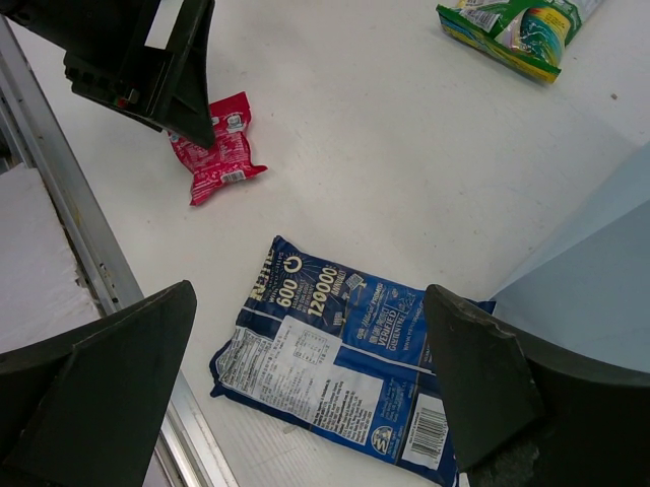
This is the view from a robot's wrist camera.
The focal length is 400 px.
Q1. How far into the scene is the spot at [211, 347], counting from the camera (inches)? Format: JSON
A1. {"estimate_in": 13.7}

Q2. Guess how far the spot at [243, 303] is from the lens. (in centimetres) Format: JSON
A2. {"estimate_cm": 35.7}

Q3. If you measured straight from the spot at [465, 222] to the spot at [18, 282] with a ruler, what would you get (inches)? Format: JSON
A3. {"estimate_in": 17.0}

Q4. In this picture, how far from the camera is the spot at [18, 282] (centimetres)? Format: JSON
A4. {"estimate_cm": 38.6}

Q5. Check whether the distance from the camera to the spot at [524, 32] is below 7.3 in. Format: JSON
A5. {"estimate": false}

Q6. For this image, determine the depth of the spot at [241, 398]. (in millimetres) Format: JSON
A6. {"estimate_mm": 311}

